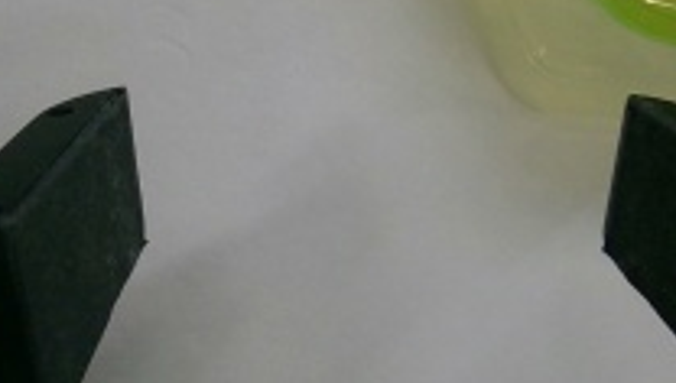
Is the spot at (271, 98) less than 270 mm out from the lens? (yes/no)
yes

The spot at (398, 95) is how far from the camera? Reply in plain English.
Along the camera's viewing axis, the spot at (398, 95) is 182 mm out.

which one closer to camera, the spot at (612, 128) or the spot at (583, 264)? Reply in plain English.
For the spot at (612, 128) versus the spot at (583, 264), closer to the camera is the spot at (583, 264).

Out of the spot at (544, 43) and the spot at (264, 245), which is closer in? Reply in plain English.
In the depth comparison of the spot at (544, 43) and the spot at (264, 245), the closer one is the spot at (264, 245).

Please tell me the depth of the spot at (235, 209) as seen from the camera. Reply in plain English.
Measured from the camera, the spot at (235, 209) is 146 mm away.

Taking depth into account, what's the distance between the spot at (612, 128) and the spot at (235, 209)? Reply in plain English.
The 3D distance between the spot at (612, 128) and the spot at (235, 209) comes to 125 mm.

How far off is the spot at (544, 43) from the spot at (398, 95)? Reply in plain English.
The distance separating the spot at (398, 95) and the spot at (544, 43) is roughly 65 mm.

